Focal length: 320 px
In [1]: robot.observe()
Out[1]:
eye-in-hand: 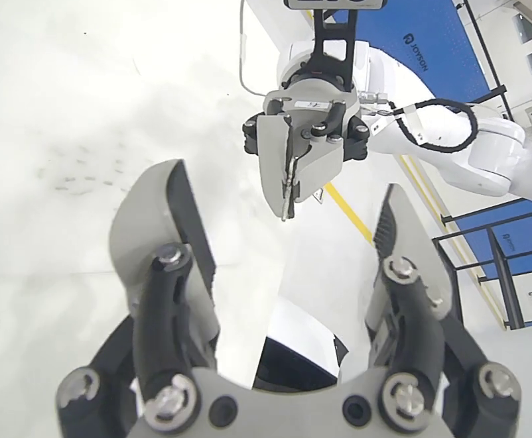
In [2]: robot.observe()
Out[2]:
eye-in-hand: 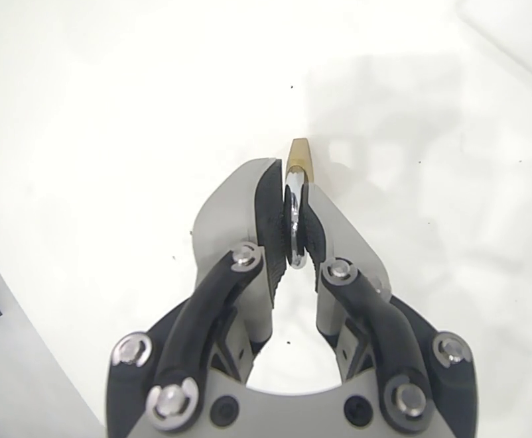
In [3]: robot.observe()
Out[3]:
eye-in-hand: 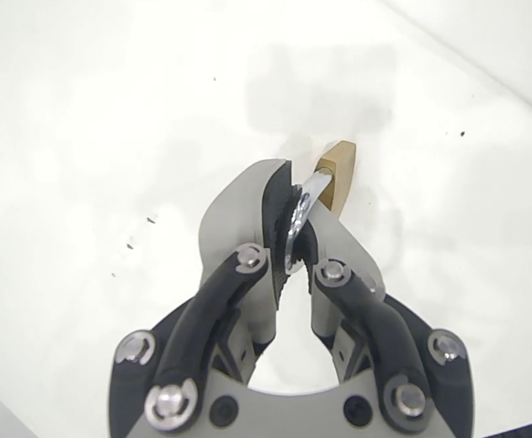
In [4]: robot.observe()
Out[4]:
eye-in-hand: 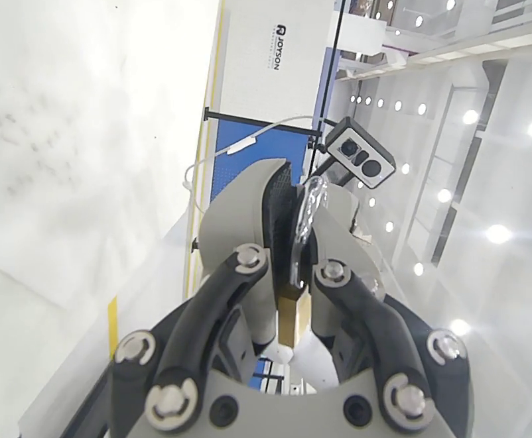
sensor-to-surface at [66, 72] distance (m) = 0.24
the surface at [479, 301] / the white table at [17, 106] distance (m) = 7.46
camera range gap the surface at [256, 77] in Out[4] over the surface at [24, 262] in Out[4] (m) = 2.54
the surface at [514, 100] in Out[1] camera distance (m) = 4.99
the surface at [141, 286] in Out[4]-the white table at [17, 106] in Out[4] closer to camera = white table at [17, 106] in Out[4]
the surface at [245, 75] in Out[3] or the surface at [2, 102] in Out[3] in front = surface at [245, 75] in Out[3]
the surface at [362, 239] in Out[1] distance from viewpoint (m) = 2.23
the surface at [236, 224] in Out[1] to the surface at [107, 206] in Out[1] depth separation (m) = 0.11
